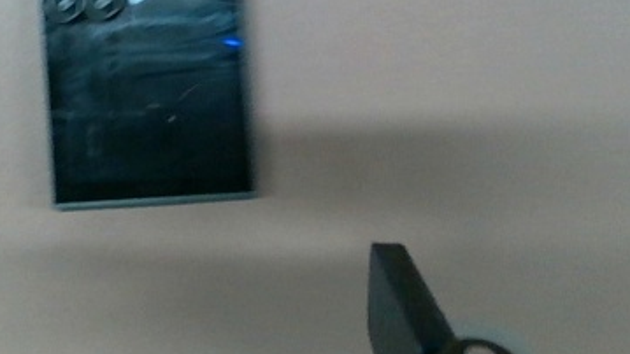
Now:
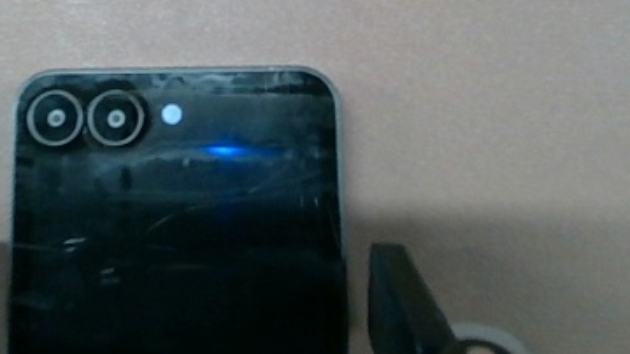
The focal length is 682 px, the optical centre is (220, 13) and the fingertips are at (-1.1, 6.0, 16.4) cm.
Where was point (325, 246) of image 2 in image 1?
[236, 97]
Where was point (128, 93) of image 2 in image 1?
out of view
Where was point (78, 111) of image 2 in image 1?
out of view
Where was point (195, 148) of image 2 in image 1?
[154, 14]
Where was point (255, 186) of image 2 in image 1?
[194, 39]
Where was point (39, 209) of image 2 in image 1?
[60, 62]
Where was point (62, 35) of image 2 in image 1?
out of view
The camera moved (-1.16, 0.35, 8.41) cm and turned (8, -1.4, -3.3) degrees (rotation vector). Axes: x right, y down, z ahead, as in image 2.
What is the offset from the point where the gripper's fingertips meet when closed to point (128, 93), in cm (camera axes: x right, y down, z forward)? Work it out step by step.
Match in image 1: out of view, so can't triangulate
Depth: about 15.5 cm
Right of the camera = (x - centre x) * depth / focal length = (128 - 220) * 15.5 / 682 = -2.1 cm
Down from the camera = (y - centre y) * depth / focal length = (93 - 13) * 15.5 / 682 = 1.8 cm
From the fingertips = (right, down, depth) - fingertips = (-2.1, 1.8, 15.5) - (-1.1, 6.0, 16.4) = (-1.0, -4.2, -0.9) cm
If I closed now, would that point be between the fingertips? no
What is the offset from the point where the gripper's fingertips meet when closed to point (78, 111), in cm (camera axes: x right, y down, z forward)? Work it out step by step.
Match in image 1: out of view, so can't triangulate
Depth: about 15.5 cm
Right of the camera = (x - centre x) * depth / focal length = (78 - 220) * 15.5 / 682 = -3.2 cm
Down from the camera = (y - centre y) * depth / focal length = (111 - 13) * 15.5 / 682 = 2.2 cm
From the fingertips = (right, down, depth) - fingertips = (-3.2, 2.2, 15.5) - (-1.1, 6.0, 16.4) = (-2.1, -3.8, -0.9) cm
If I closed now, would that point be between the fingertips? no
